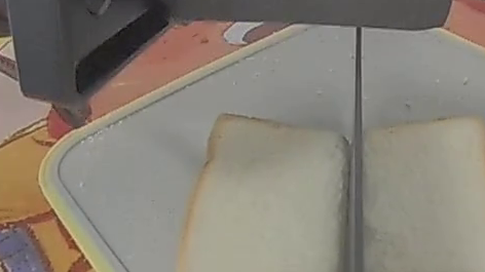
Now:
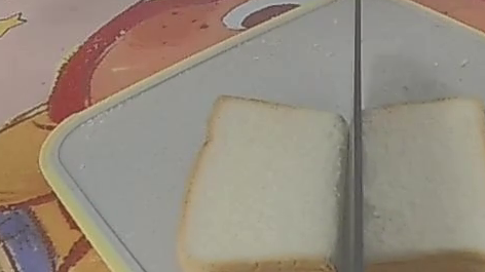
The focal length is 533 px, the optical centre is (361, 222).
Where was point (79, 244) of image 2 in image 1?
[78, 265]
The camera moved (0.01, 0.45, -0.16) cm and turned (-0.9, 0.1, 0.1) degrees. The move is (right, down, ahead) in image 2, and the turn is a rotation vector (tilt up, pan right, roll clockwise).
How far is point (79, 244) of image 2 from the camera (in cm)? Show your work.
In image 1: (78, 265)
Lens distortion: too large to triangulate
Estimated depth ≈ 17.4 cm
